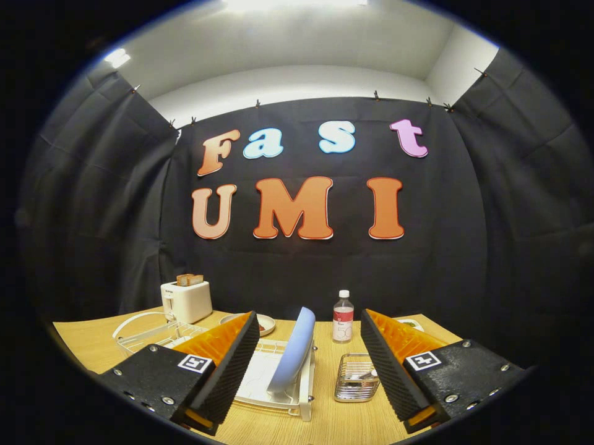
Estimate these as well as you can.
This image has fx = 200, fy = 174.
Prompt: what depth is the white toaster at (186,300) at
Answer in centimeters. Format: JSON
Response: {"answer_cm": 56.3}

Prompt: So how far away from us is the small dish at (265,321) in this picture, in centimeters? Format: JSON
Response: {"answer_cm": 65.4}

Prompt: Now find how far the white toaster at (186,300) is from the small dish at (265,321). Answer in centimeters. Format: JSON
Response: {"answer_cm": 29.8}

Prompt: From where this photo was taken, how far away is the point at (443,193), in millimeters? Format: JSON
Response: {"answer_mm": 752}

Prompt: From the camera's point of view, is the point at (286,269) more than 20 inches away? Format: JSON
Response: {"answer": true}

